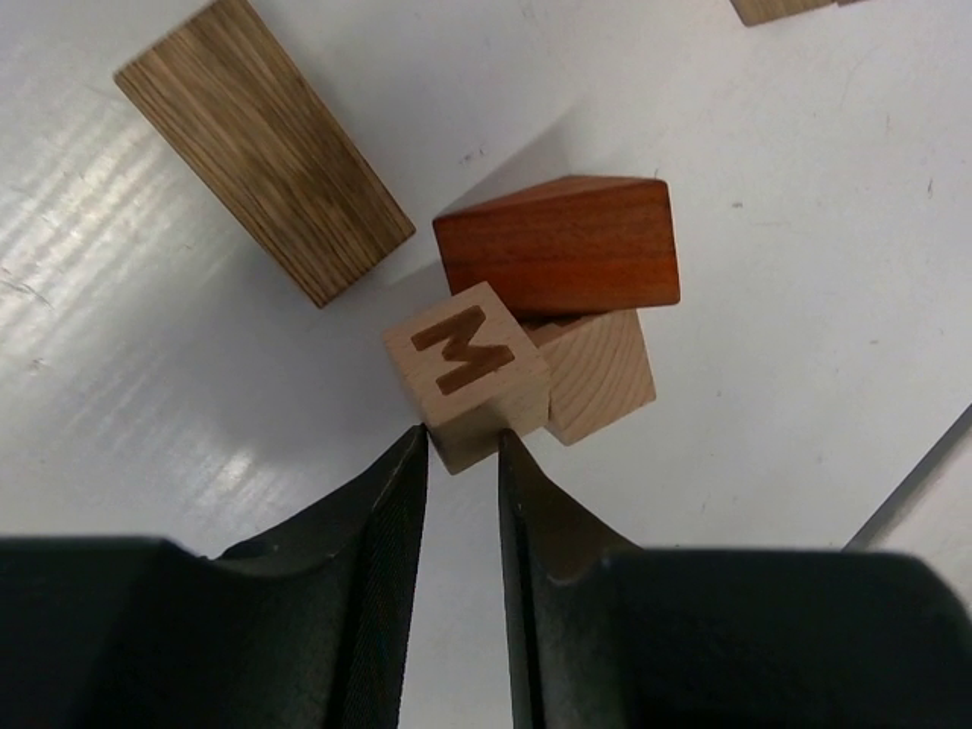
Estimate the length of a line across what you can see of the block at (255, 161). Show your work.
Physical size ≈ 2.9 cm
Edge pixels: (214, 194), (325, 107)
Apparent size = sqrt((325 - 214)^2 + (194 - 107)^2) = 141 px
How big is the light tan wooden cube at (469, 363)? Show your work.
Physical size ≈ 3.3 cm
Edge pixels: (439, 304), (502, 428)
Apparent size = sqrt((502 - 439)^2 + (428 - 304)^2) = 139 px
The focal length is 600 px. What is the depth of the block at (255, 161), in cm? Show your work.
Depth = focal length * physical size / apparent size = 600 * 2.9 / 141 = 12.3 cm
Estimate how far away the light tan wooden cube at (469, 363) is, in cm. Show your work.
Depth = focal length * physical size / apparent size = 600 * 3.3 / 139 = 14.2 cm
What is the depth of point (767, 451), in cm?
22.6
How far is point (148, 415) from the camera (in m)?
0.143
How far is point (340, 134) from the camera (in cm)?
12.7
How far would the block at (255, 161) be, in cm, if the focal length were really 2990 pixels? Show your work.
Depth = focal length * physical size / apparent size = 2990 * 2.9 / 141 = 61.5 cm
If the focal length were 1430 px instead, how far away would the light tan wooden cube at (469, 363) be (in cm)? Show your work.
Depth = focal length * physical size / apparent size = 1430 * 3.3 / 139 = 33.9 cm
